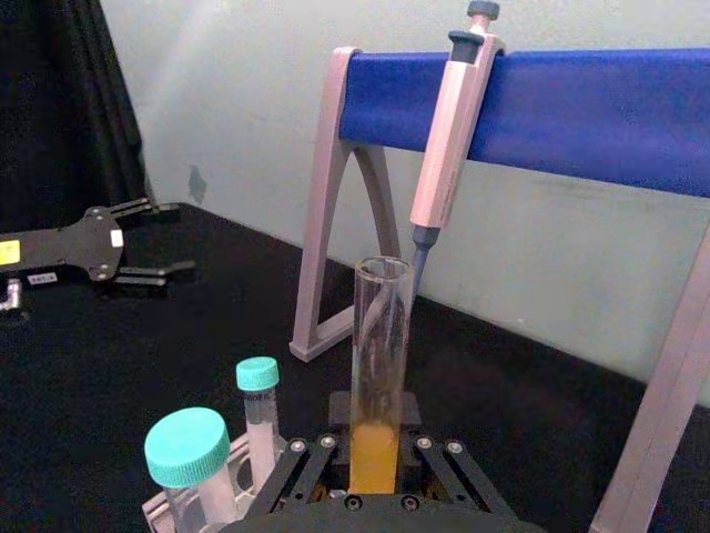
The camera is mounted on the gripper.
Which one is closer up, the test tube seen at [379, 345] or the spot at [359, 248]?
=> The test tube seen at [379, 345]
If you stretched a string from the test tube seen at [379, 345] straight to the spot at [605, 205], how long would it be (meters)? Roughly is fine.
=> 0.32m
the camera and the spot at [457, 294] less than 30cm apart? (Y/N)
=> N
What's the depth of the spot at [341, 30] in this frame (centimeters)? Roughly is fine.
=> 48cm
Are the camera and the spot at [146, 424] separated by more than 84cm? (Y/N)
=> N
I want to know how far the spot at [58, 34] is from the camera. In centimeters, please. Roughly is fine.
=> 81cm
